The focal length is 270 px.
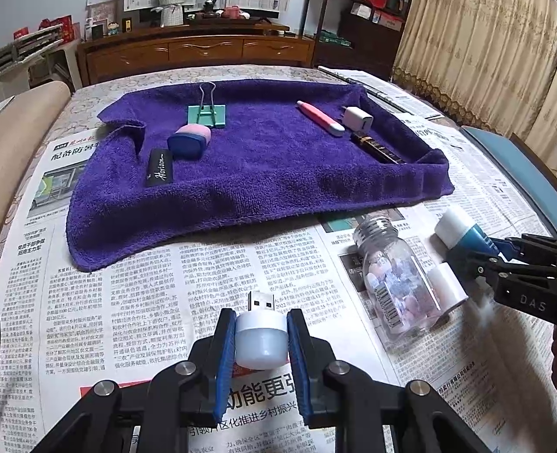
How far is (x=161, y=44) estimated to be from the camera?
145.5cm

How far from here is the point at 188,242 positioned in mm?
174

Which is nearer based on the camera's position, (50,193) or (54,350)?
(54,350)

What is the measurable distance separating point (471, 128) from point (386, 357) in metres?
1.11

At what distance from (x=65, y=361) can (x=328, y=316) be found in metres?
0.16

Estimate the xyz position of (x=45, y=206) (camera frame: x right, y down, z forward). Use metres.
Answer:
(-0.206, -0.023, 0.173)

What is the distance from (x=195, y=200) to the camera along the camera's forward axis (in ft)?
0.52

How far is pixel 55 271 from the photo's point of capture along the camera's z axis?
0.14m

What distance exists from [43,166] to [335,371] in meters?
0.33

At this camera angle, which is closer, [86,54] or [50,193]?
[50,193]

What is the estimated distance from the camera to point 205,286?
154mm

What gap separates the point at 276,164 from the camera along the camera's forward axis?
0.24m

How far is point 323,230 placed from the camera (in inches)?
7.86

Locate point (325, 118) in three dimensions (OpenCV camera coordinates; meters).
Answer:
(0.058, -0.132, 0.308)

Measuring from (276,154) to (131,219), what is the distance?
15.0cm

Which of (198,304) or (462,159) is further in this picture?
(462,159)

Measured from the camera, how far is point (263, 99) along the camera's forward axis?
331 millimetres
